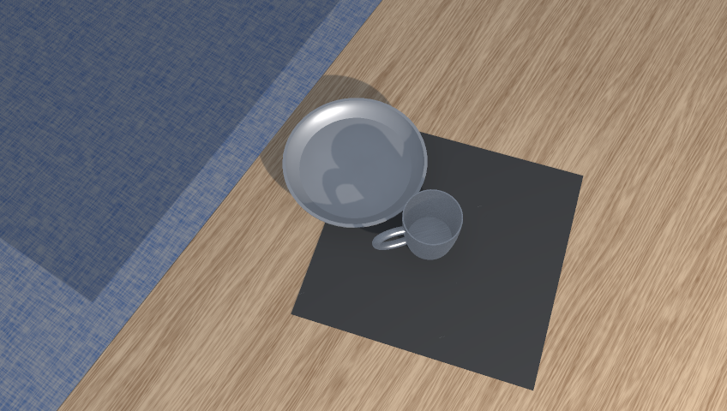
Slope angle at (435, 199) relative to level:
87 deg
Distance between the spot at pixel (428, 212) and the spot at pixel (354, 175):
11.0 centimeters
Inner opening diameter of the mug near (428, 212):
6.9 centimeters
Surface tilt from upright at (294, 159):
50 deg
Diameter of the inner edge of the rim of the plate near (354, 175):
18.0 centimeters
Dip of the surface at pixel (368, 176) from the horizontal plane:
0 deg
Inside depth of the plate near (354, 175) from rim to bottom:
1.9 centimeters
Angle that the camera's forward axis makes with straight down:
24 deg
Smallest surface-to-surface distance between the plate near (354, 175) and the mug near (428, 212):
1.0 centimeters
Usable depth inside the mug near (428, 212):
6.7 centimeters
